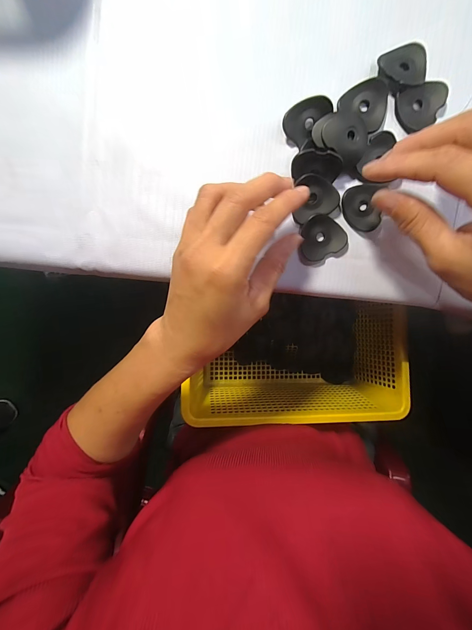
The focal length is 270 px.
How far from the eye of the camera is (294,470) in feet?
0.756

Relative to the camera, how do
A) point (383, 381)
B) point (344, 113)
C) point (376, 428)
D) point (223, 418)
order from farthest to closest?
1. point (376, 428)
2. point (383, 381)
3. point (223, 418)
4. point (344, 113)

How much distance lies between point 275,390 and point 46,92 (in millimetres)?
425

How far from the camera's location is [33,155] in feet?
0.699

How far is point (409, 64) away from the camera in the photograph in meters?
0.193

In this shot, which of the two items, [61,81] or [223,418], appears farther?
[223,418]

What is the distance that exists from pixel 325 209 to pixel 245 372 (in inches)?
11.97

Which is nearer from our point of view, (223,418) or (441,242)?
(441,242)

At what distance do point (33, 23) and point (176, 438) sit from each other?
487 millimetres

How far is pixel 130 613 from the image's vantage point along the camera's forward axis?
0.149 meters

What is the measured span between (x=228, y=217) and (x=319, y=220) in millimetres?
89

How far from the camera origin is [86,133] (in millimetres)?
211

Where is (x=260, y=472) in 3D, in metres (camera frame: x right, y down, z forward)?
(0.020, 0.126, 0.225)

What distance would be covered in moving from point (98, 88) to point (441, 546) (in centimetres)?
40.2

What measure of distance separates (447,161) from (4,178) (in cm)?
30.5

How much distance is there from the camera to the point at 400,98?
0.198 meters

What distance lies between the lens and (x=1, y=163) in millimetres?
214

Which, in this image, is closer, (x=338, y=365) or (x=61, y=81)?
(x=61, y=81)

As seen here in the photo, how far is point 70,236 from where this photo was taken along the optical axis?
22.1 cm

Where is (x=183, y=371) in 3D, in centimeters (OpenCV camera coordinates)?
(-3.7, 3.9, 19.6)

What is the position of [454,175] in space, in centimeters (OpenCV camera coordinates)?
(10.9, -7.0, 13.6)

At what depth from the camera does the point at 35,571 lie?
175 mm

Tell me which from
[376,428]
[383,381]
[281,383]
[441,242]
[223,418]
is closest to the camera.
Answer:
[441,242]
